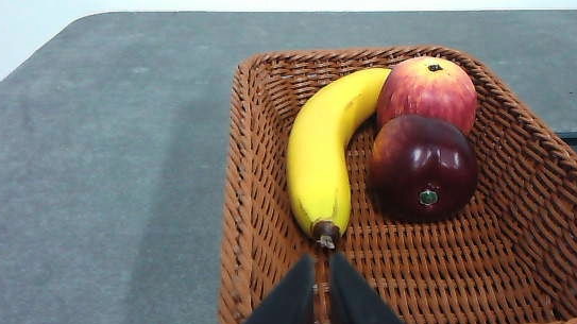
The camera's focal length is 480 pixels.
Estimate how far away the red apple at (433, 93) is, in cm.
32.2
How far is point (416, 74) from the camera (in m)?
0.330
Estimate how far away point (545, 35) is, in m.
0.635
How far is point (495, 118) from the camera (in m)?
0.335
